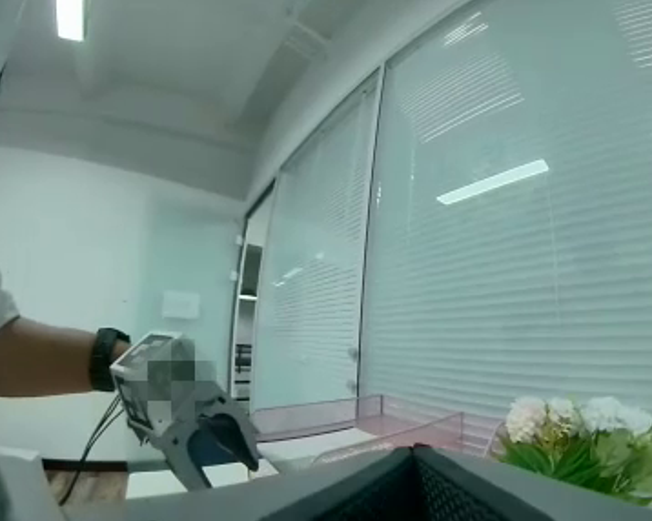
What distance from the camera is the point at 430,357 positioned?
555 mm

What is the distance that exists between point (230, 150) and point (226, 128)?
31.6 centimetres

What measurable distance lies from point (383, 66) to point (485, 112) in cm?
77.7

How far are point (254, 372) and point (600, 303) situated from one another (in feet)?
5.795

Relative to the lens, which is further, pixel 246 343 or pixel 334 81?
pixel 246 343

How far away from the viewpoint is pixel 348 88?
1419 millimetres

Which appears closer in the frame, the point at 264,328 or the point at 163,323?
the point at 264,328

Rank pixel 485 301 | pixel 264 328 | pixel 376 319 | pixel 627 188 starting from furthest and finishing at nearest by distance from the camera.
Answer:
pixel 264 328 → pixel 376 319 → pixel 485 301 → pixel 627 188

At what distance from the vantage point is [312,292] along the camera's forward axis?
1.171m

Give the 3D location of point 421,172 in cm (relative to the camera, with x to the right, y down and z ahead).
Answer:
(26.3, -26.4, 75.7)

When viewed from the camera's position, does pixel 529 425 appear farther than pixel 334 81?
No

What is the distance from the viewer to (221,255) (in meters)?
2.846

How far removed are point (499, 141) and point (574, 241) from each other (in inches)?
12.60

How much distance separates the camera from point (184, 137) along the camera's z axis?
3.061 meters

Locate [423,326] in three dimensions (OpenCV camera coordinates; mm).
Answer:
(223, 155, 600)

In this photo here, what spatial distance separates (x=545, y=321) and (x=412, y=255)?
0.386 m

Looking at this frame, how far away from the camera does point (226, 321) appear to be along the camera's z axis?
2.682 metres

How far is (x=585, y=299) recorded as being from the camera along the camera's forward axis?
30.4 cm

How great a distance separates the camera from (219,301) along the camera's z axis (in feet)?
8.878

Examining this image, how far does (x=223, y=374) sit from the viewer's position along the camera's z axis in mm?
2517

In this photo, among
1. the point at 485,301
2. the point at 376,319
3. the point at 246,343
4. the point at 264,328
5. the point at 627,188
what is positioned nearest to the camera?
the point at 627,188

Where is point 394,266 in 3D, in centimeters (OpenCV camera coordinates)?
(18.6, 1.6, 75.0)

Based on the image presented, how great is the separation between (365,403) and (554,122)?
751 millimetres
